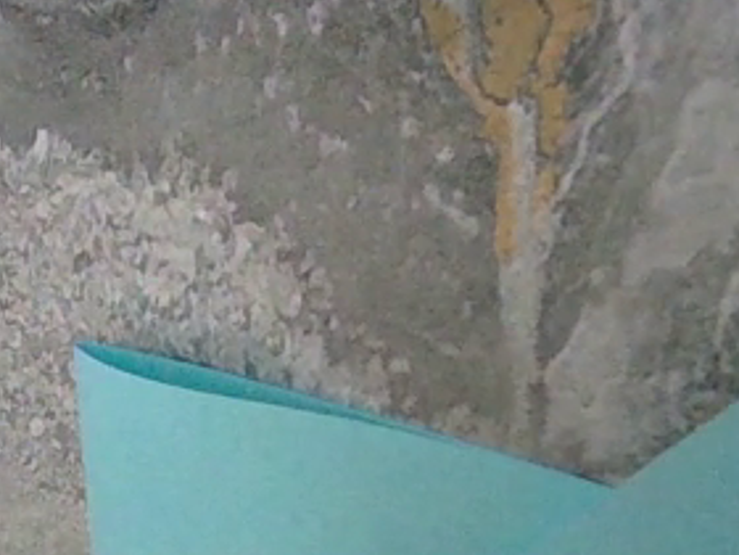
Q: Of the spot at (183,125) and the spot at (610,14), which lies nearer to the camera?
A: spot at (610,14)
Q: Of the spot at (365,38) and the spot at (106,329), which lies nearer to the camera?
A: spot at (365,38)
Q: Of the spot at (11,260) and the spot at (302,503), which lies nearer to the camera?
A: spot at (302,503)
Q: Could you estimate how far the spot at (360,162) is from the camera? Use centimeters.
A: 8.1
Q: I need the actual distance from the spot at (11,260) to the spot at (610,14), not the on-screen one. Use centimeters.
A: 7.7
